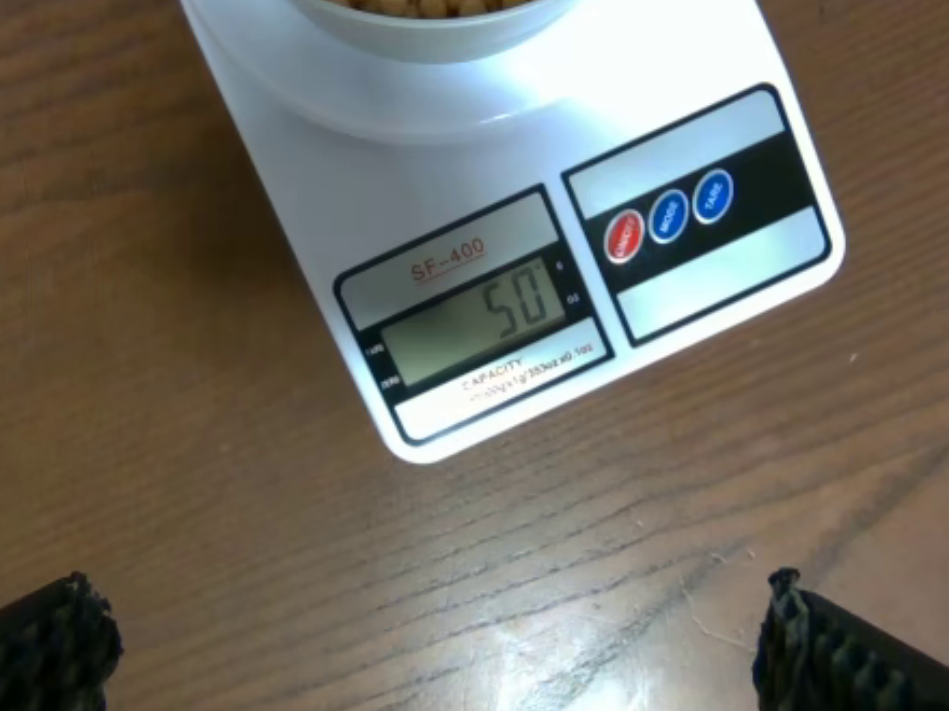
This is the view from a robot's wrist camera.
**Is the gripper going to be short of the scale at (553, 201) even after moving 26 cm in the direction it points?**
Nope.

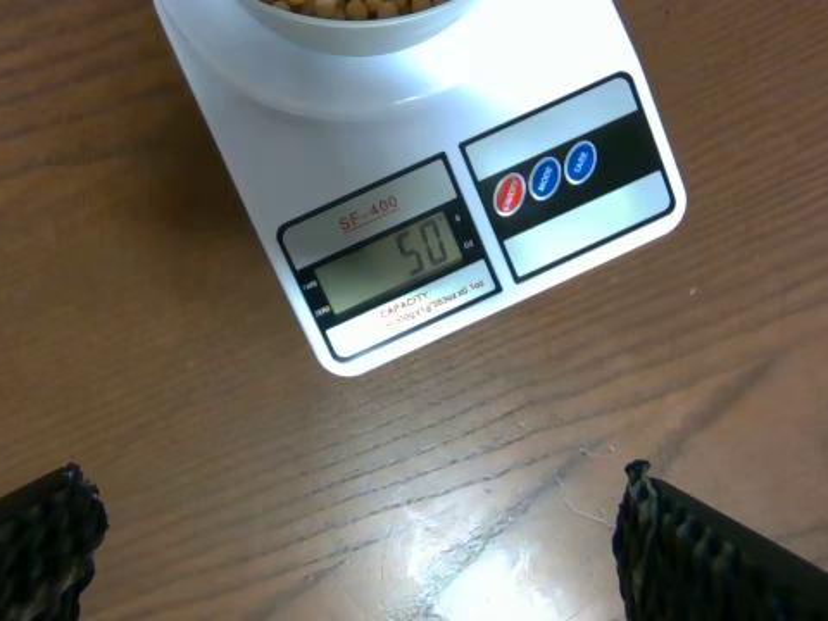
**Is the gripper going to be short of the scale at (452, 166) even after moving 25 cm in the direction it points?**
Nope.

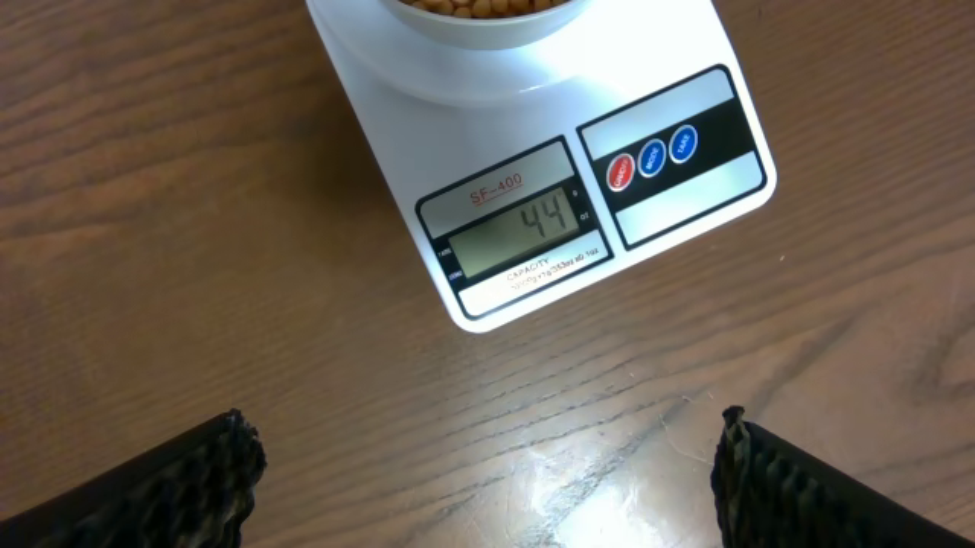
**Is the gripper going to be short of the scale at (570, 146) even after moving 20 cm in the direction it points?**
Nope.

